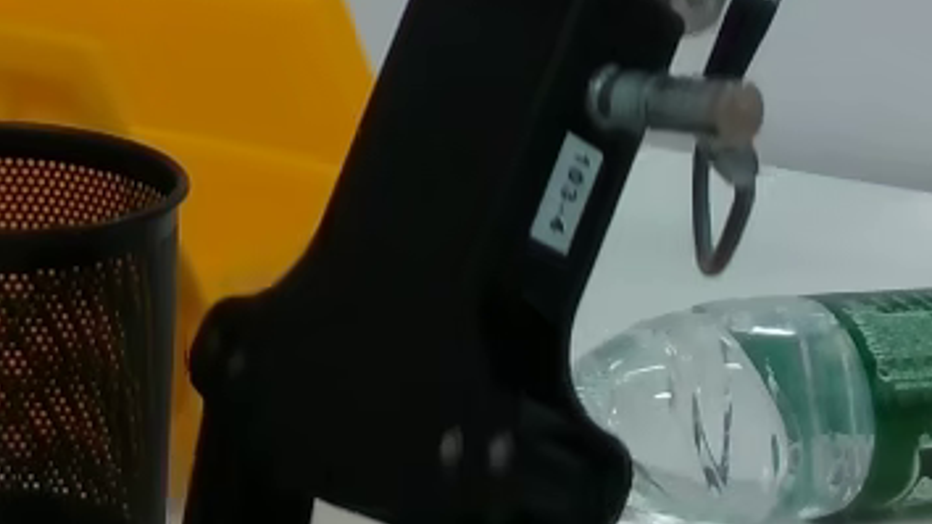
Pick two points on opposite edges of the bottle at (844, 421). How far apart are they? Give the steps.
True size ≈ 5.6 cm
Edge pixels: (836, 296), (850, 514)
Apparent size = √((850 − 836)² + (514 − 296)²) = 218 px
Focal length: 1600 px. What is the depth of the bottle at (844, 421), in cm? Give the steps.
Distance from the camera = focal length × true size / apparent size = 1600 × 5.6 / 218 = 41.1 cm
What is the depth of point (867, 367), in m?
0.402
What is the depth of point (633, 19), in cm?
24.2
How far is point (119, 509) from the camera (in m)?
0.334
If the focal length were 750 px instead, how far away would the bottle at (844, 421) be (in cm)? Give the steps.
Distance from the camera = focal length × true size / apparent size = 750 × 5.6 / 218 = 19.3 cm
